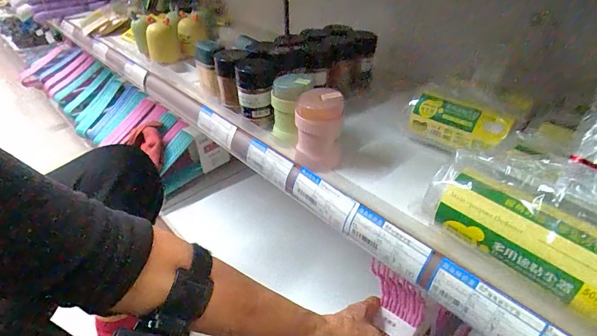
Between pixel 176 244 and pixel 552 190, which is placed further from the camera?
pixel 176 244

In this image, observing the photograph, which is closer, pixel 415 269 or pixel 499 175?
pixel 499 175

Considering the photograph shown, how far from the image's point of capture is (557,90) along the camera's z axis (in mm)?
332

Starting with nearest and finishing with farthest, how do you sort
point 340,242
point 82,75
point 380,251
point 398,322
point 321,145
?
point 380,251 → point 321,145 → point 398,322 → point 340,242 → point 82,75

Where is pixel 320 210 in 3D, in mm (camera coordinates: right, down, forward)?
(25, 47, 384)

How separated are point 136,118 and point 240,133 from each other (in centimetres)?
69.3

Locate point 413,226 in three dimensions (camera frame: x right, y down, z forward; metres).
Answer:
(0.106, 0.054, 0.319)

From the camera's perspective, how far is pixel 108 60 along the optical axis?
2.561 ft

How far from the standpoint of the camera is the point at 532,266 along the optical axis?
24.9cm

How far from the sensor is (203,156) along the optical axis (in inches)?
33.82

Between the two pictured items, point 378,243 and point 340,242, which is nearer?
point 378,243

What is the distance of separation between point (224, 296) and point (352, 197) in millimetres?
159

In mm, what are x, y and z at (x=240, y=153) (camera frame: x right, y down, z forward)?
(-81, -20, 482)

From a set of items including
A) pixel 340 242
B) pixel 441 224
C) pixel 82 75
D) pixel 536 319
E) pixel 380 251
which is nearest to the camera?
pixel 536 319

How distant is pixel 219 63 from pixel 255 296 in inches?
12.45

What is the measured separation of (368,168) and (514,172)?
6.60 inches

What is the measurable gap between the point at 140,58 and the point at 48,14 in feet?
1.675

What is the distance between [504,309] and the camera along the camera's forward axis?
0.268 metres

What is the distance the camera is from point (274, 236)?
0.769 metres

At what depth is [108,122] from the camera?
1074mm

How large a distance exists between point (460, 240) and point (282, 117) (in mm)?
241

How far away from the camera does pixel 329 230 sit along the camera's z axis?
72.0 centimetres

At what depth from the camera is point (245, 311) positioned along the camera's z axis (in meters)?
0.341
